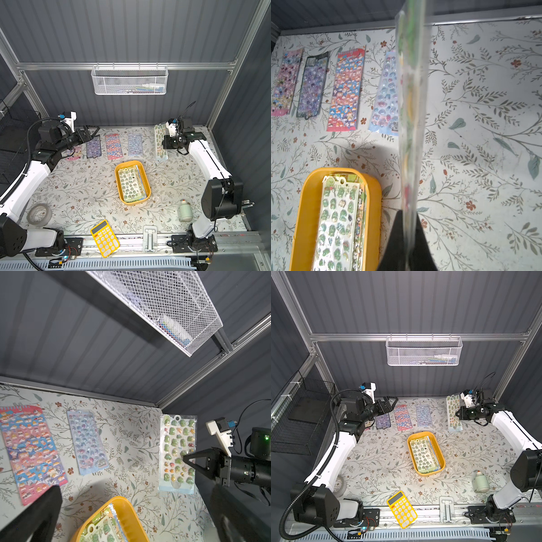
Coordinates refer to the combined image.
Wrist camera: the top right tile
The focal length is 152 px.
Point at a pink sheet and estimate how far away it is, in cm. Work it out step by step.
Location: (285, 82)
Edges: (278, 116), (293, 50)
Apparent size = √((293 − 278)² + (116 − 50)²) = 68 px
Real size ≈ 22.1 cm
Depth = focal length × real size / apparent size = 152 × 22.1 / 68 = 49.4 cm
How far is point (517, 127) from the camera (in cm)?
25.3
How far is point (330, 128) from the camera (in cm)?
39.9
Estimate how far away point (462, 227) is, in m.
0.254
